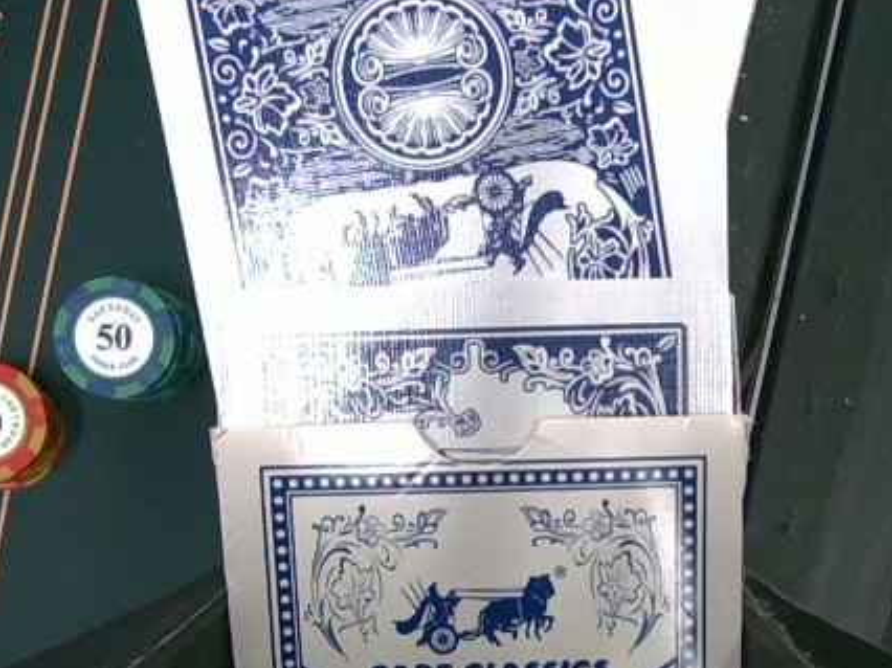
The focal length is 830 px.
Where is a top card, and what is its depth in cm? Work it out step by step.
Location: (426, 112)
Edges: (164, 116), (671, 116)
Span in pixels = 671 - 164 = 507 px
Actual span ≈ 5.9 cm
Depth = focal length * actual span / span in pixels = 830 * 5.9 / 507 = 9.7 cm
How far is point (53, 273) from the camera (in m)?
0.29
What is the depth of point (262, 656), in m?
0.09
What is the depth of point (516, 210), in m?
0.10
